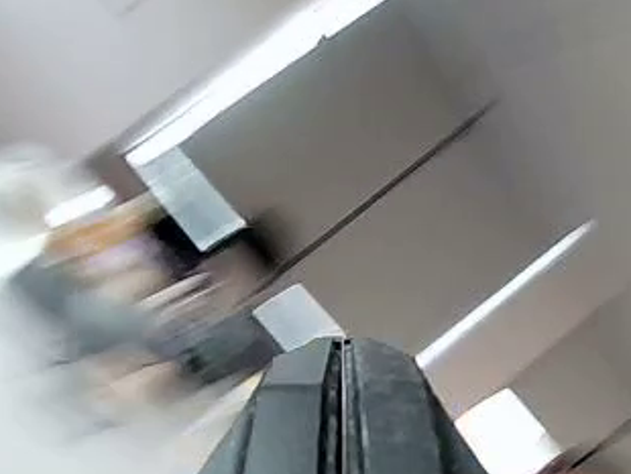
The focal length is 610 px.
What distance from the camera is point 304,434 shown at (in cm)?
6.8

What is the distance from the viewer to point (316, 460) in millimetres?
64

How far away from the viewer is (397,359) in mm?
83

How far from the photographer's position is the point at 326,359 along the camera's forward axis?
3.35 inches

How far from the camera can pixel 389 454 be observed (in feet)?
0.21
